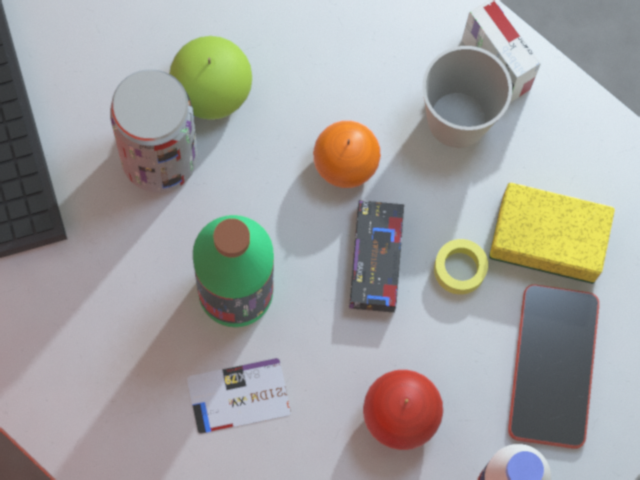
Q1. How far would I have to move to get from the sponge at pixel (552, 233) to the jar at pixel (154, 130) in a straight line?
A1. 0.38 meters

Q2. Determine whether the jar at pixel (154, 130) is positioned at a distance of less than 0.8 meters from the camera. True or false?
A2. false

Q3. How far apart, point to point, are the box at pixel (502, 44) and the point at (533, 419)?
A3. 0.35 meters

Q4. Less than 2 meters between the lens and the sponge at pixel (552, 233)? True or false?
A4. true

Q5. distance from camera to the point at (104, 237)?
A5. 1.60 meters

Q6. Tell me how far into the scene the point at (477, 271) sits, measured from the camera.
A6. 1.59 meters

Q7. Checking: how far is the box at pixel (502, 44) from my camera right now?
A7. 1.59 meters

